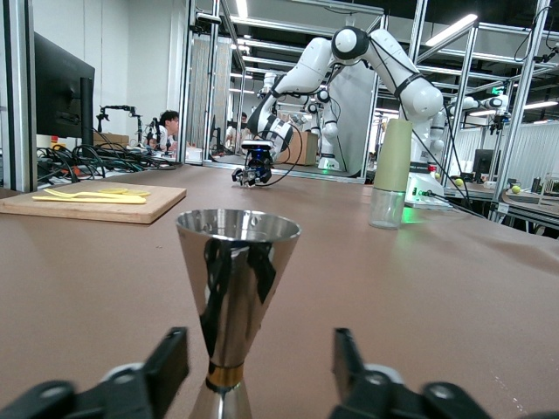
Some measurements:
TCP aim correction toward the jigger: 0.1 inches to the left / 2.2 inches up
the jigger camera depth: 4.2 inches
